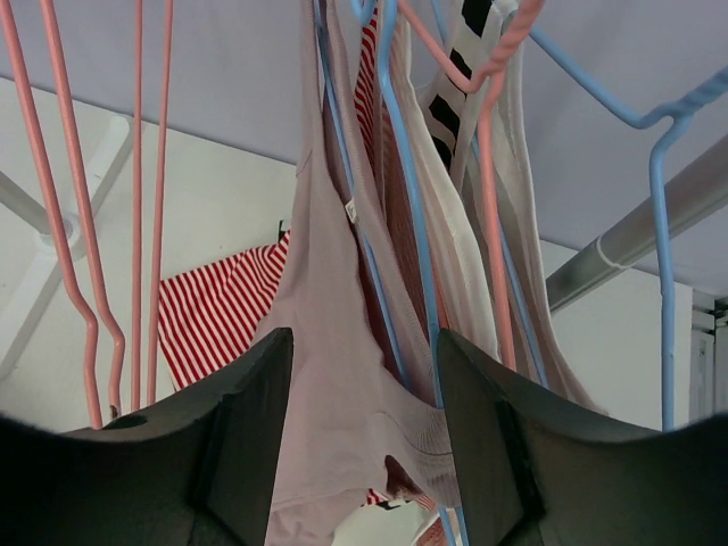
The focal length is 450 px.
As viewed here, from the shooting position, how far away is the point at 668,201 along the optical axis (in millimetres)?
176

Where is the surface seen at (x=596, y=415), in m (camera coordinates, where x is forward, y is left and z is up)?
(0.077, -0.040, -0.024)

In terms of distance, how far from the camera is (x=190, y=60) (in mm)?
499

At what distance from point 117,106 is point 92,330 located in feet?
1.060

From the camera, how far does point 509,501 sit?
74 millimetres

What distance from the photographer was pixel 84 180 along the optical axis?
57.9 centimetres

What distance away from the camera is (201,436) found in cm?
6.9

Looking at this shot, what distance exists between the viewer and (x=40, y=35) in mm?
535

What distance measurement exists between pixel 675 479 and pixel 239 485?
0.248ft

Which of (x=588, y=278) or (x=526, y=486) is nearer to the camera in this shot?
(x=526, y=486)

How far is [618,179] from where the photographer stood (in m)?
0.476

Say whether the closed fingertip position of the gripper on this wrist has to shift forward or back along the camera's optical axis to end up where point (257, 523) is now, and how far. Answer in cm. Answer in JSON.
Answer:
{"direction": "back", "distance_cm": 4.8}

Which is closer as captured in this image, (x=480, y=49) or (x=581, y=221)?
(x=480, y=49)

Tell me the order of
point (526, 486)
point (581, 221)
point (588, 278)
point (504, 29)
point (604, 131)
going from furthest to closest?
point (581, 221) → point (604, 131) → point (588, 278) → point (504, 29) → point (526, 486)

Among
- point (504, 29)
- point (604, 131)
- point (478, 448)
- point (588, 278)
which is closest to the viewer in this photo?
point (478, 448)

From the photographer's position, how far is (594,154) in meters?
0.454

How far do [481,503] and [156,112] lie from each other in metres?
0.668

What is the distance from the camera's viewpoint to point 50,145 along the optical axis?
60.7 cm

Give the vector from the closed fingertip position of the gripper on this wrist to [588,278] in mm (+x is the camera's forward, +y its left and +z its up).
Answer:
(91, -121, 19)

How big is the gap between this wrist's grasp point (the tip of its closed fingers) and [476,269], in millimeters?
92

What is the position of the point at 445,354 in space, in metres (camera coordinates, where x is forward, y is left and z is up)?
(0.133, -0.023, -0.023)

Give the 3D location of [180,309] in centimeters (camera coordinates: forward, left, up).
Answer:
(53.7, 22.8, -3.9)

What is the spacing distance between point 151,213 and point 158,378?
0.218 meters

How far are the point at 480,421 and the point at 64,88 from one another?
2.368 ft

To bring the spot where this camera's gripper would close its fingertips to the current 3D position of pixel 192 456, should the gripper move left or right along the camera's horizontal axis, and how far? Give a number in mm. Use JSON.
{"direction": "left", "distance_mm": 24}

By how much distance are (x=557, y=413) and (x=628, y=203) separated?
516mm

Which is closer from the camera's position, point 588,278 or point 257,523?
point 257,523
